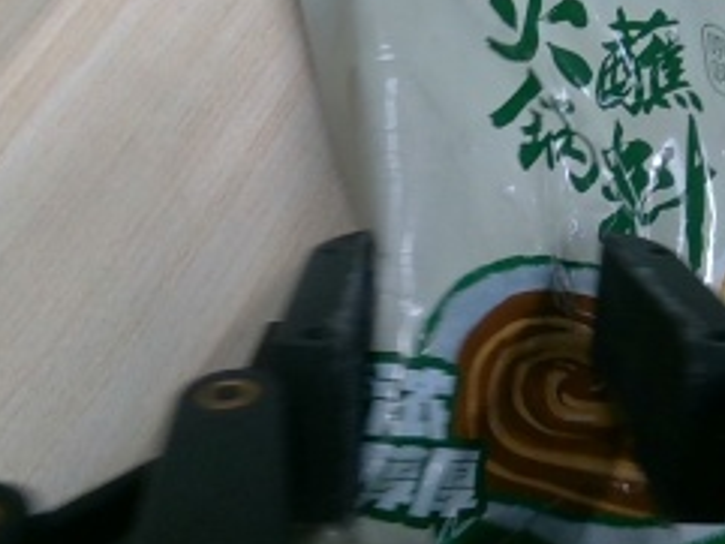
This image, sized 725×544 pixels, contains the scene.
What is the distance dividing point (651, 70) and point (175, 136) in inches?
3.36

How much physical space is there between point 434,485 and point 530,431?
0.014 meters

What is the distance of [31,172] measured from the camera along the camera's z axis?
121 mm

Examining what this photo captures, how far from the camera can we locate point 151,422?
0.110 meters

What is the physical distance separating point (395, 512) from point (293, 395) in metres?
0.022

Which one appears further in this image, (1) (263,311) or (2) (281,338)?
(1) (263,311)

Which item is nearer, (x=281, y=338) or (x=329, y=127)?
(x=281, y=338)

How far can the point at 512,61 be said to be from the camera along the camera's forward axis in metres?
0.099

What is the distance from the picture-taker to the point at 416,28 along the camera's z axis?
97 millimetres

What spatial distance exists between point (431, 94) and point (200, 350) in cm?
5.7

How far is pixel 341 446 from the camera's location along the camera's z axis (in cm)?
7.2

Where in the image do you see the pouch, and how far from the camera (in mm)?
(603, 79), 102 mm

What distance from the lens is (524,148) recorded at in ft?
0.310

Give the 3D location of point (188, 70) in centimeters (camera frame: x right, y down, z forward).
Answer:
(-3.3, -3.9, 12.7)

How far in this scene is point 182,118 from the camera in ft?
0.409

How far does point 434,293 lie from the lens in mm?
86

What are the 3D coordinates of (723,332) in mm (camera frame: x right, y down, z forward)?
(39, 7, 67)
